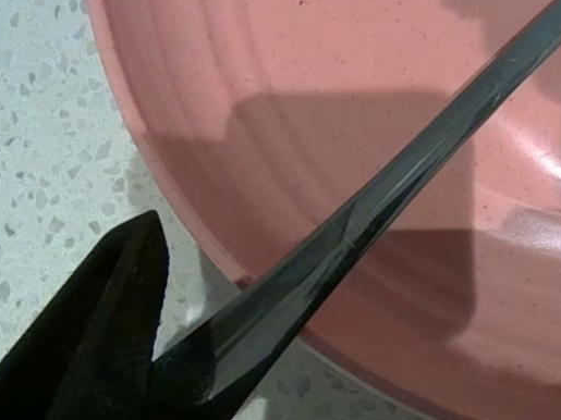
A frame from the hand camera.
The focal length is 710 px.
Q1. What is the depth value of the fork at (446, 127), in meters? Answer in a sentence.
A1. The fork at (446, 127) sits about 0.121 m away.

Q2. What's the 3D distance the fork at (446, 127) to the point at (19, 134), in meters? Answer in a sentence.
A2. It comes to 0.093 m.

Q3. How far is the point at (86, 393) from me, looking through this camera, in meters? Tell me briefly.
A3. Roughly 0.087 m from the viewpoint.

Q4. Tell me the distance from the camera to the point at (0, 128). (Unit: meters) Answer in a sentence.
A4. It's roughly 0.162 m from the lens.

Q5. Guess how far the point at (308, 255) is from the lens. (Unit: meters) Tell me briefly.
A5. Approximately 0.112 m.

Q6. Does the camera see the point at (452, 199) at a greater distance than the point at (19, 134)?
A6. no

